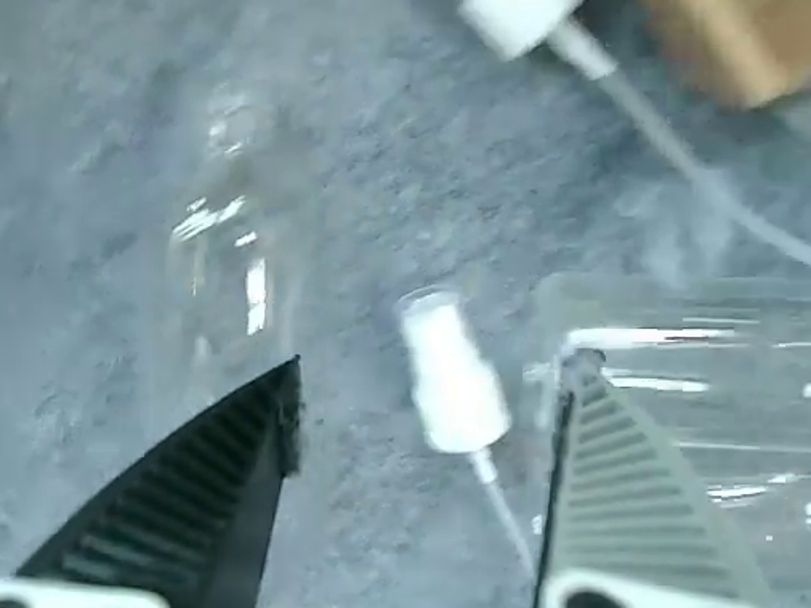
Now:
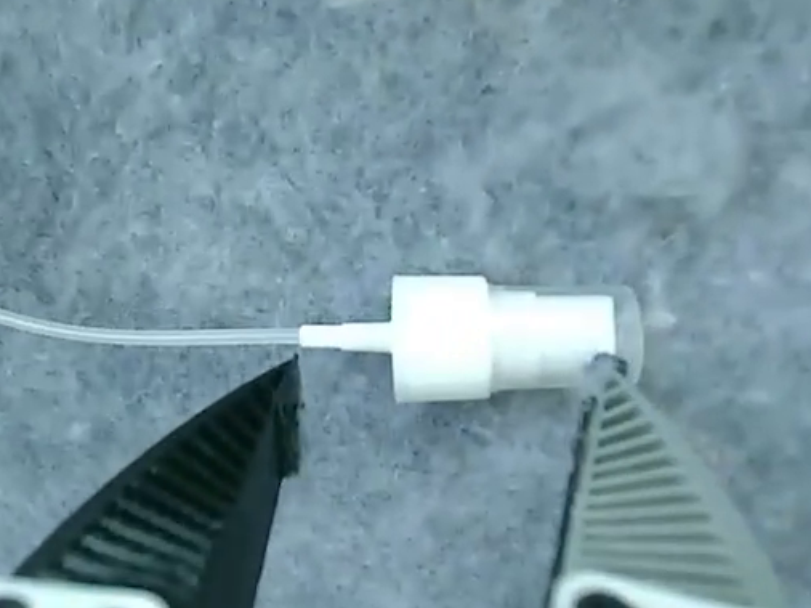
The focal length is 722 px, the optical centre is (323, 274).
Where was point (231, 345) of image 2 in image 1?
hidden
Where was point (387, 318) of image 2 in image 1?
hidden
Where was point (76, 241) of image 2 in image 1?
out of view
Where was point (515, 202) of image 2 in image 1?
hidden
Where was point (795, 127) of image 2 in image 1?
[361, 547]
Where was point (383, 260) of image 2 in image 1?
hidden
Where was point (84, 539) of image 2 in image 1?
on the gripper
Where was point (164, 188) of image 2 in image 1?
[36, 483]
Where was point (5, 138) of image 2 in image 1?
out of view
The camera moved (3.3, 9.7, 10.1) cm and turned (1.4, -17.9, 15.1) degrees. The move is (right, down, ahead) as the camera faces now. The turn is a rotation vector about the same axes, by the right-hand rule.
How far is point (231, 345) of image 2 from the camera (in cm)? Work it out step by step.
Same point in image 1: hidden, so can't triangulate
Depth by eye ≈ 14.3 cm
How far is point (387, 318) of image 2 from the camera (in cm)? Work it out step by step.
Same point in image 1: hidden, so can't triangulate
Depth by eye ≈ 13.3 cm
